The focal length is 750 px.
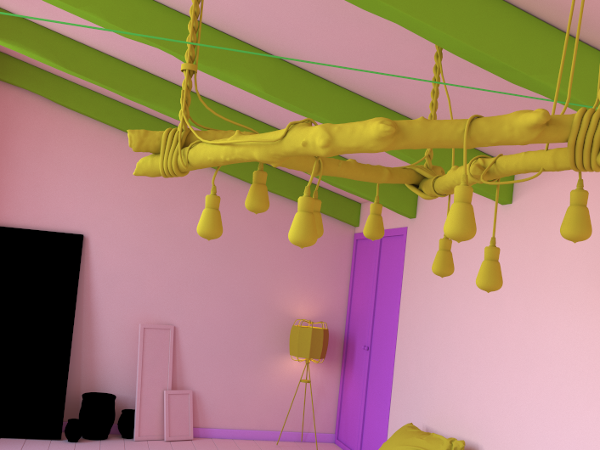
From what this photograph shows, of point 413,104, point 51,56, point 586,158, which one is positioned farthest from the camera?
point 51,56

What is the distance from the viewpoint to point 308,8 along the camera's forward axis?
14.2 feet

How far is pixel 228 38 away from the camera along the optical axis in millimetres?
5195

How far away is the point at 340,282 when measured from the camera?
916 centimetres

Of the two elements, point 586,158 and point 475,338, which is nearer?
point 586,158

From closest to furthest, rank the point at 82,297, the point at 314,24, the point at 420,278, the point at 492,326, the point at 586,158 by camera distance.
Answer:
the point at 586,158 → the point at 314,24 → the point at 492,326 → the point at 420,278 → the point at 82,297

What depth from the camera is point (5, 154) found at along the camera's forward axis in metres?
8.30

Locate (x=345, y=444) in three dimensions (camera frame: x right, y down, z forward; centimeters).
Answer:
(53, 258, 870)

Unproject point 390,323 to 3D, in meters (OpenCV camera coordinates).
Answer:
(0.94, 1.02, 7.79)

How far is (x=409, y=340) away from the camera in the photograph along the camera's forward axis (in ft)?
23.7

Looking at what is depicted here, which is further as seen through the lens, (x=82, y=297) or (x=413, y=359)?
(x=82, y=297)

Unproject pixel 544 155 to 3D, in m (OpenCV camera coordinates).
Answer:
(0.83, -0.24, 2.58)

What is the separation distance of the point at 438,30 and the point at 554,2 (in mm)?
511

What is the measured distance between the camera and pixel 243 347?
8.83 m

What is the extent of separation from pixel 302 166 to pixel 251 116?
391cm

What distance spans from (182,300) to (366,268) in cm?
216

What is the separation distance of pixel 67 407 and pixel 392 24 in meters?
6.05

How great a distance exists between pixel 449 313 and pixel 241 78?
274 centimetres

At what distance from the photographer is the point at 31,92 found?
8393mm

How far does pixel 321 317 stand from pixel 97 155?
10.5 feet

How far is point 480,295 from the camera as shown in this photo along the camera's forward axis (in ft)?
19.5

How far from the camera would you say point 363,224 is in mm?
8968

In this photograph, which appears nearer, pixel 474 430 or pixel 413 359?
pixel 474 430
